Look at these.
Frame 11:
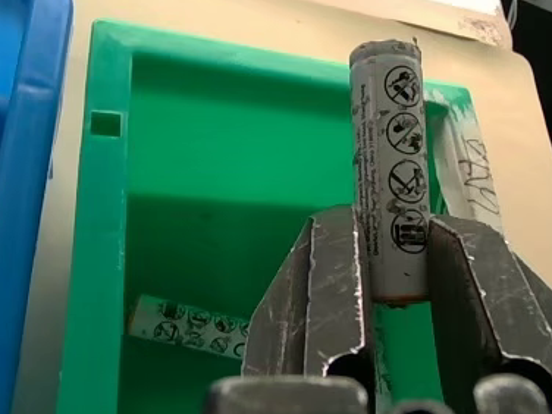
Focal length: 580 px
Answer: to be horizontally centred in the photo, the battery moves left.
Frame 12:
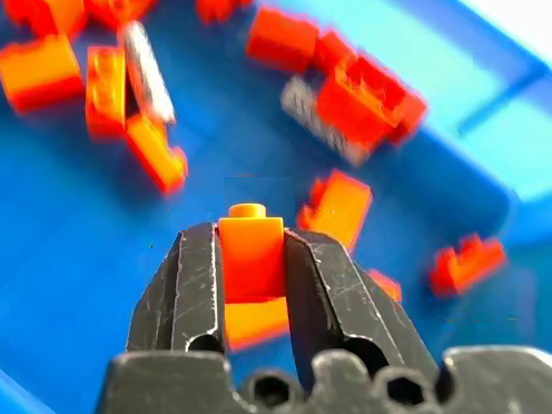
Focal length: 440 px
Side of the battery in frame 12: left.
